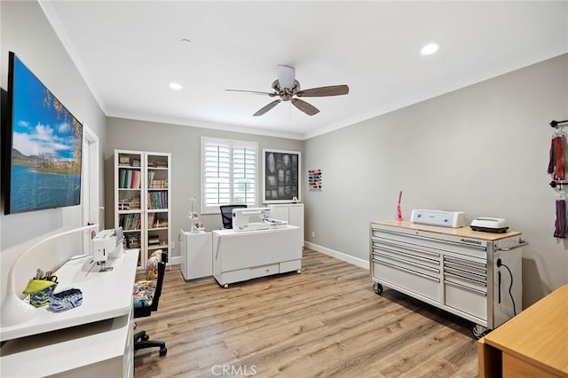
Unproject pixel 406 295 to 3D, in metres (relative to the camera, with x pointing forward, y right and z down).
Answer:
(3.22, 1.61, 1.40)

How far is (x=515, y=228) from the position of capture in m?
2.52

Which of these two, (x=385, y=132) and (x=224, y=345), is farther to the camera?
(x=385, y=132)

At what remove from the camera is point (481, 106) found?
9.10 feet

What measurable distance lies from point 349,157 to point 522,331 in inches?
149

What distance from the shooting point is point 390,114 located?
3.81 m

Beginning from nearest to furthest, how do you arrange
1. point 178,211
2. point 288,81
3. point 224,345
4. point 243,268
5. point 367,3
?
point 367,3 → point 224,345 → point 288,81 → point 243,268 → point 178,211

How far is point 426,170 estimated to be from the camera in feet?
11.0

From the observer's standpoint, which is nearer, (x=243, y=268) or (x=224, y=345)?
(x=224, y=345)

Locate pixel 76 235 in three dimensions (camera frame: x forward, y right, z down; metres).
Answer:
(2.32, -1.95, 0.44)

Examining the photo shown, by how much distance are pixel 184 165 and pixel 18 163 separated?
3.39 m

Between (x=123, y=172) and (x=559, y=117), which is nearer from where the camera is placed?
(x=559, y=117)

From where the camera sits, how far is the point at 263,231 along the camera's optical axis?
3.75 m

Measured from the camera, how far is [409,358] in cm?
202

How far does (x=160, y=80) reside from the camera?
9.61ft

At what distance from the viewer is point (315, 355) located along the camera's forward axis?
2059 millimetres

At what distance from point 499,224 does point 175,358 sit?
3118mm

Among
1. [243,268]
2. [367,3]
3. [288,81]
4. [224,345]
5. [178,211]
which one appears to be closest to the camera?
[367,3]

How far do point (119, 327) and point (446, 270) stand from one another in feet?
9.07

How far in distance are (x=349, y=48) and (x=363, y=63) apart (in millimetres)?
349

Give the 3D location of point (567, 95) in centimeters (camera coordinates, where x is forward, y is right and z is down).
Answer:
(220, 253, -84)

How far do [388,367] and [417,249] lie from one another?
4.22 feet

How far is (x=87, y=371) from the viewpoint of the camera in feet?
3.26
